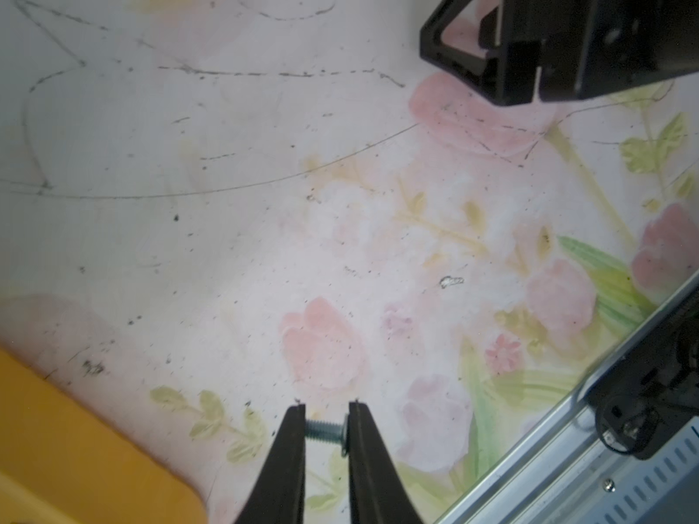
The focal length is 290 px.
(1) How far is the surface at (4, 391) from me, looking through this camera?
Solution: ~14.8 centimeters
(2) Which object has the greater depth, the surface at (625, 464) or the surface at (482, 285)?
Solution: The surface at (625, 464)
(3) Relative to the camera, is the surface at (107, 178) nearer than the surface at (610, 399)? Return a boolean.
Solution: True
